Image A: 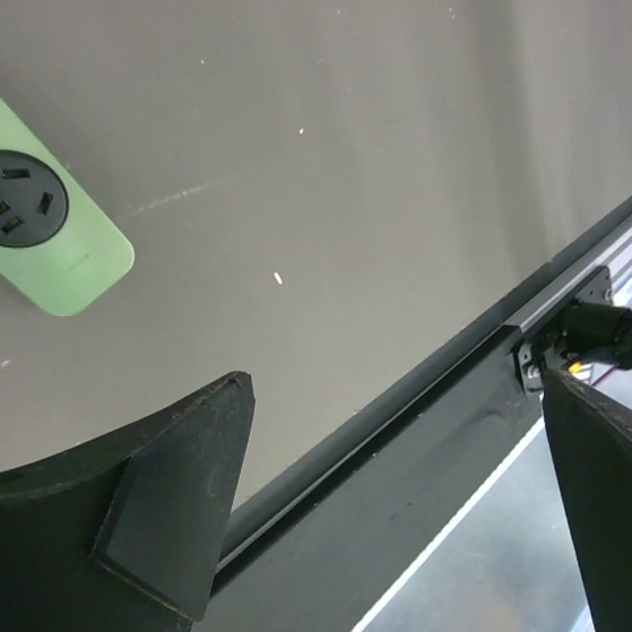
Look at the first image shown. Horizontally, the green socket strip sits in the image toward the left.
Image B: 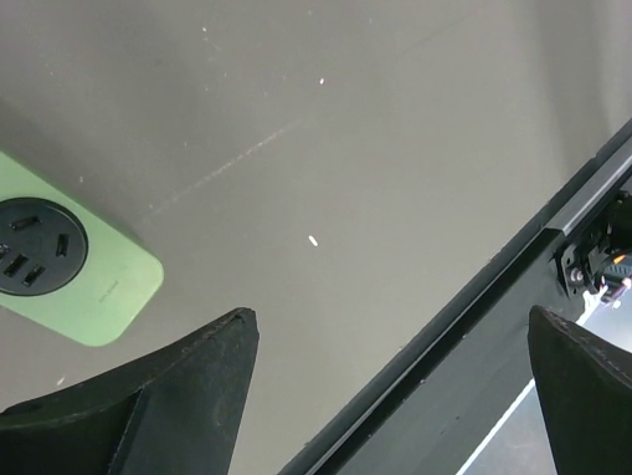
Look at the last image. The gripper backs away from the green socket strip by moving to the right.
